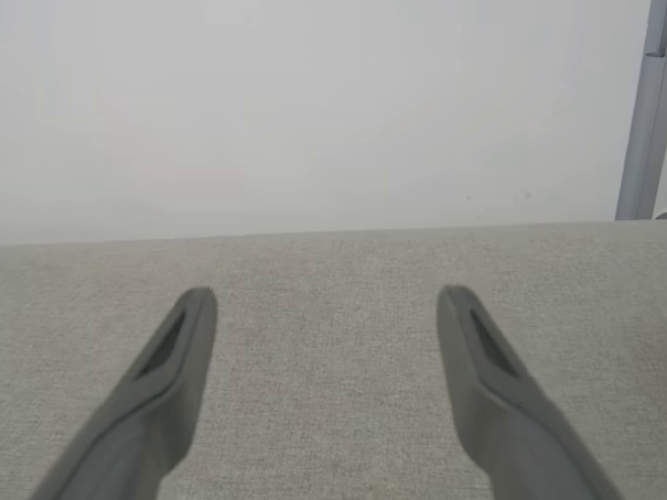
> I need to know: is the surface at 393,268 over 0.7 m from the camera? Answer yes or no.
no
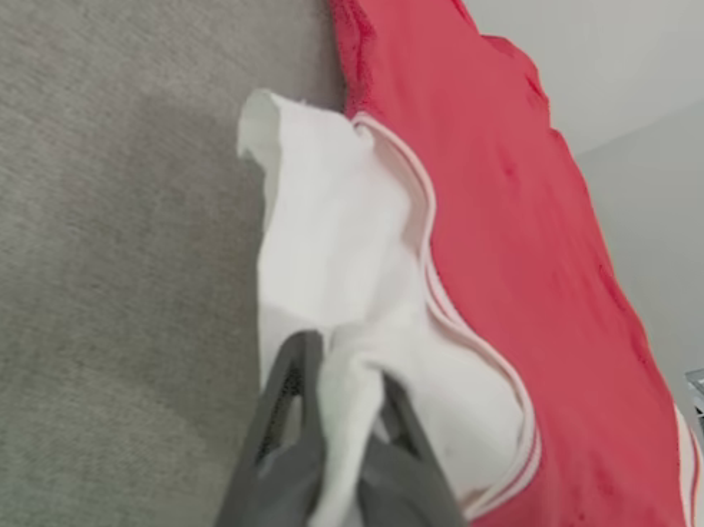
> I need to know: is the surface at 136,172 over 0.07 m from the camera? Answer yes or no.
yes
